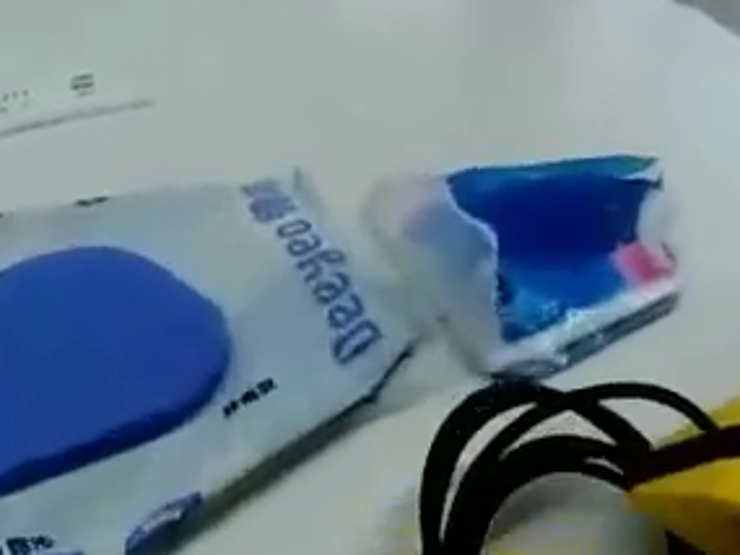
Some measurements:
Query: How far into the scene is the surface at (53, 302), counting from the camera? [cm]
Result: 16.4 cm.
Query: Which object lies further away from the lens, the surface at (606, 99) or the surface at (598, 304)?
Result: The surface at (606, 99).
Query: The surface at (725, 379) is how far from the camera? [cm]
Result: 21.1 cm.
Query: quick check: the surface at (310, 118) or the surface at (572, 221) closer to cam?
Result: The surface at (572, 221).
Query: What's the range from the camera to the surface at (55, 263)? [cm]
Result: 17.6 cm.
Query: In three-dimensional space, how far apart are the surface at (53, 302) and the surface at (725, 379)? [cm]
Result: 27.6 cm.
Query: Distance of the surface at (55, 263) relative to the surface at (572, 221)? [cm]
Result: 20.7 cm.
